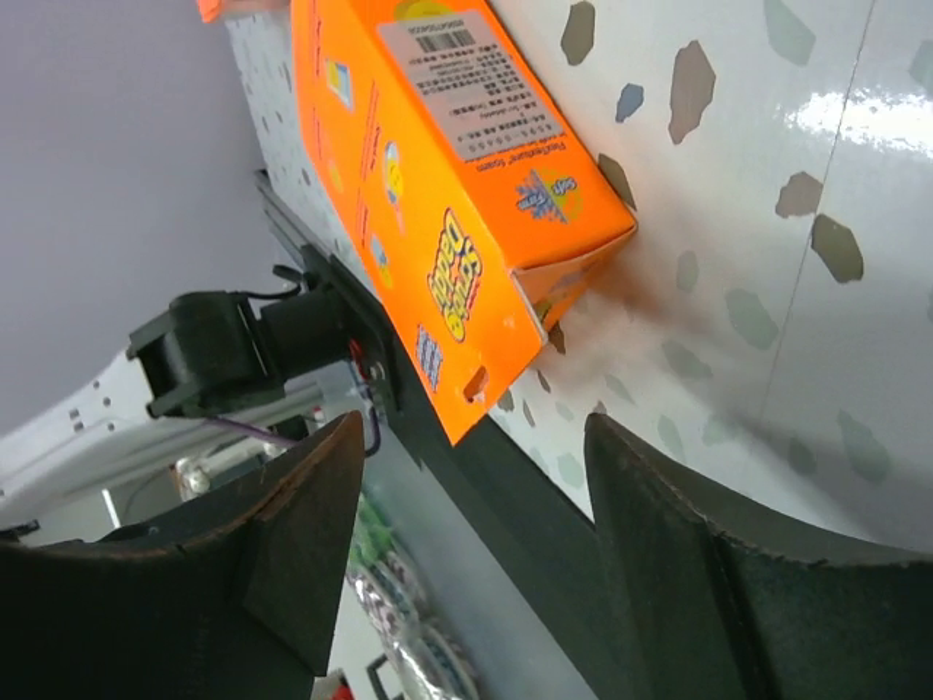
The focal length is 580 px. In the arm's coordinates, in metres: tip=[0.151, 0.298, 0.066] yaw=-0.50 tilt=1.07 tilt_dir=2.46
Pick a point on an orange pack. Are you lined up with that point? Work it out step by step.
Orange pack: at (481, 215)
Going straight down, the gripper lands at: (643, 357)
Offset right in the image ≈ -0.023 m
Offset up in the image ≈ 0.046 m
Image right, in the arm's axes = (cos(yaw), sin(yaw)) = (cos(-0.50), sin(-0.50)) = (0.878, -0.479)
Image up, in the arm's axes = (-sin(yaw), cos(yaw)) = (0.479, 0.878)
Move = offset right × image right + offset up × image up = -0.023 × (0.878, -0.479) + 0.046 × (0.479, 0.878) = (0.002, 0.051) m
New position = tip + move = (0.151, 0.298) + (0.002, 0.051) = (0.153, 0.349) m
Length of the move = √(0.002² + 0.051²) = 0.051 m
Lined up (within 0.02 m)? 0.051 ≥ 0.02, so no
